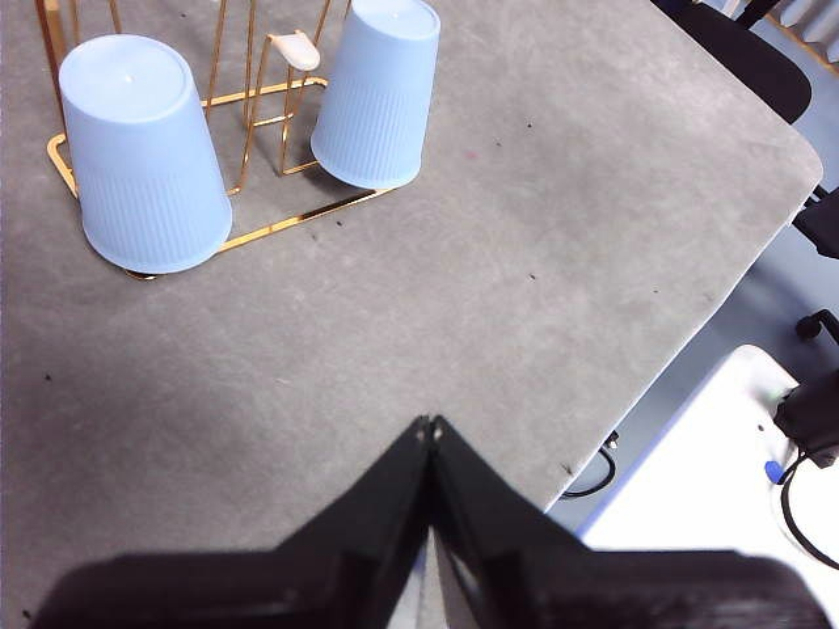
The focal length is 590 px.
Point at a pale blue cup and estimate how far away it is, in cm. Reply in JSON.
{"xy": [152, 197], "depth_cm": 31.0}
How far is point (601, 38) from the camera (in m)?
0.722
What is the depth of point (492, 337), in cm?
45.5
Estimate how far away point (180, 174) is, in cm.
30.9
